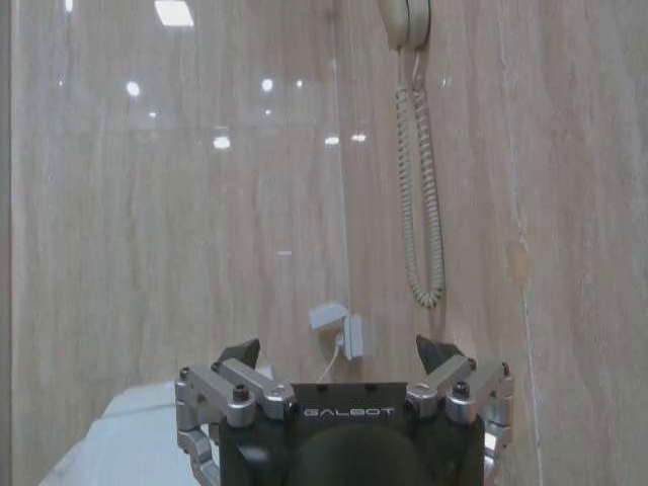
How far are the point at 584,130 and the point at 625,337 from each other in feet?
0.361

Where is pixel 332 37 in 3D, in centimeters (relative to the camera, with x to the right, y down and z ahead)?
(2.1, -55.6, 116.3)

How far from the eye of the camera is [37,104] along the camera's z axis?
101.0 centimetres

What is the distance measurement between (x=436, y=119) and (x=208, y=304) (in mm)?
818

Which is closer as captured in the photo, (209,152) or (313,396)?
(313,396)

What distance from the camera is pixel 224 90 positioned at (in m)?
1.095

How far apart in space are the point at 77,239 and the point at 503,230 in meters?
1.133

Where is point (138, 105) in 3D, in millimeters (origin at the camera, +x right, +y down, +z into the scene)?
(-605, -342, 1054)

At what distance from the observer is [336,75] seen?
3.738 feet

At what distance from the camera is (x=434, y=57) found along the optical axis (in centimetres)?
44.1

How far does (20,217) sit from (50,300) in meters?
0.204

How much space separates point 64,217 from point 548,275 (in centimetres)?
120.7

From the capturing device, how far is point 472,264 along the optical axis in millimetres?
386

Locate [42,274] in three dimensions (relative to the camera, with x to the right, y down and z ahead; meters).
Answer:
(-0.836, 0.060, 0.962)

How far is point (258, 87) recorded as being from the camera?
3.646 ft

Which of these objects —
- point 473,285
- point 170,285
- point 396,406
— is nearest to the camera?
point 396,406

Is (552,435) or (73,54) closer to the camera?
(552,435)

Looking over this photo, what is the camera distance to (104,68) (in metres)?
1.054

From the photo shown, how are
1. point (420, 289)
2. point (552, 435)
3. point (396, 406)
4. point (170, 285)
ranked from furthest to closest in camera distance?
point (170, 285) → point (420, 289) → point (552, 435) → point (396, 406)

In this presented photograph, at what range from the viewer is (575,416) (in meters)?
0.255

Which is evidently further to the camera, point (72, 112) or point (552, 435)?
point (72, 112)

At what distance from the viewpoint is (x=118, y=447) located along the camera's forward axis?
650mm

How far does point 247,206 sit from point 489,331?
846mm
